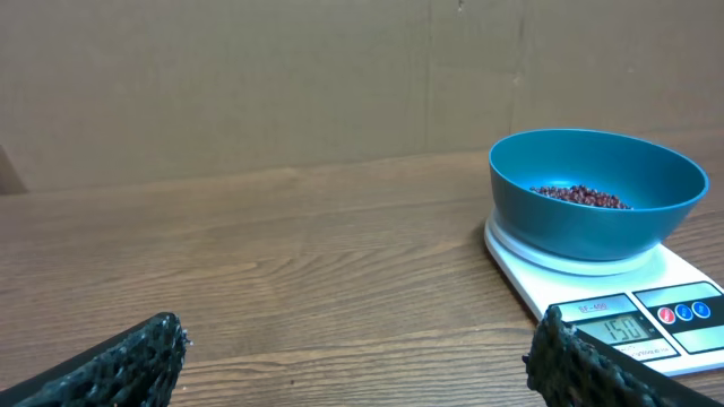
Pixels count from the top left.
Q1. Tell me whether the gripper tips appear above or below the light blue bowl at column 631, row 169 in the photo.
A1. Below.

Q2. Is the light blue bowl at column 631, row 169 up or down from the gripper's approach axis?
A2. Down.

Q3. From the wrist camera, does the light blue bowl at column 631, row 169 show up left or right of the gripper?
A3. Right.

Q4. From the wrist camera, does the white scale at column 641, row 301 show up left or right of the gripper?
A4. Right.

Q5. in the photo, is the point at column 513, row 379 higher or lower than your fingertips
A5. Lower.

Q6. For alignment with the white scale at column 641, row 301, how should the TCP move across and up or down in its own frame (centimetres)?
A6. 22.1 cm right, 12.3 cm down.

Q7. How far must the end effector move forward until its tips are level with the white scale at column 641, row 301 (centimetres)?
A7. 15.5 cm.

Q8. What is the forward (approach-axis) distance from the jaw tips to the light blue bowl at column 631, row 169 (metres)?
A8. 0.273 m.

